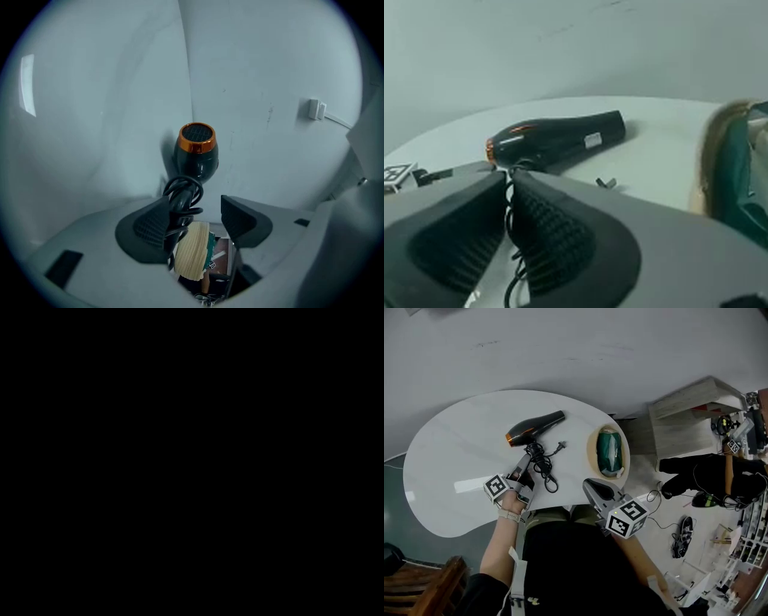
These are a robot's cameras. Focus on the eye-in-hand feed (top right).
How much distance separates the camera from the dryer at (558, 138)? Reply in plain English.
Relative to the camera, the dryer at (558, 138) sits at a depth of 37.4 cm.

what is distance of the spot at (553, 124) to the camera
Reply in plain English.
The estimated depth of the spot at (553, 124) from the camera is 37.4 cm.

Which is further into the scene, the spot at (708, 34) or the spot at (437, 86)? Reply in plain English.
Between the spot at (708, 34) and the spot at (437, 86), the one lying at greater depth is the spot at (437, 86).

